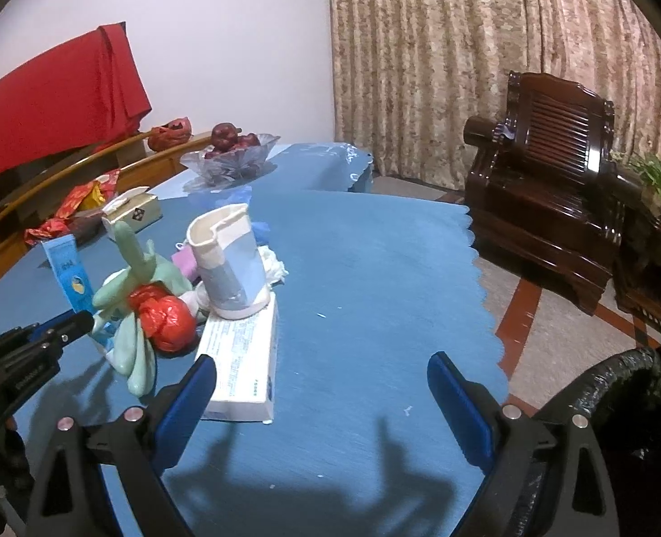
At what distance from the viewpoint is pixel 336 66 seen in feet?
6.66

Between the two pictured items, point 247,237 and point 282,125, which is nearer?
point 247,237

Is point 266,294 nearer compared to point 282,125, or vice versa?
point 266,294

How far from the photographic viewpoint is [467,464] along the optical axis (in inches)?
4.93

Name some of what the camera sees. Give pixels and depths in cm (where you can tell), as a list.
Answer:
- box [241, 367]: 16.6 cm
- glove [134, 286]: 19.5 cm
- tube [67, 267]
- dark wooden armchair [547, 159]
- blue tablecloth [366, 263]: 30.7 cm

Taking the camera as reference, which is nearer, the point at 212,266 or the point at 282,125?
the point at 212,266

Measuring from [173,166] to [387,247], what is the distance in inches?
50.15

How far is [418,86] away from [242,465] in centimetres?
228.1

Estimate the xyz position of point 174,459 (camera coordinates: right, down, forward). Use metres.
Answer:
(-0.048, 0.059, 0.060)

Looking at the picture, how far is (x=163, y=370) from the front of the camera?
0.20m

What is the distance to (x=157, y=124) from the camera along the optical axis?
1.24 metres

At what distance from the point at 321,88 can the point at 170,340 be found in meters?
2.52

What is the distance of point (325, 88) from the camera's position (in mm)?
2128

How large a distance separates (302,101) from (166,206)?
6.347 feet

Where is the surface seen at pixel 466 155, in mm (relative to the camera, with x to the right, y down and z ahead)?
(1002, -837, 1747)

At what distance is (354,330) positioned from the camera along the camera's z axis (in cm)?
23.0

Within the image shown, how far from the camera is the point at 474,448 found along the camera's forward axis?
6.2cm

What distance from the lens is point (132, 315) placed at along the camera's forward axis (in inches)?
7.46
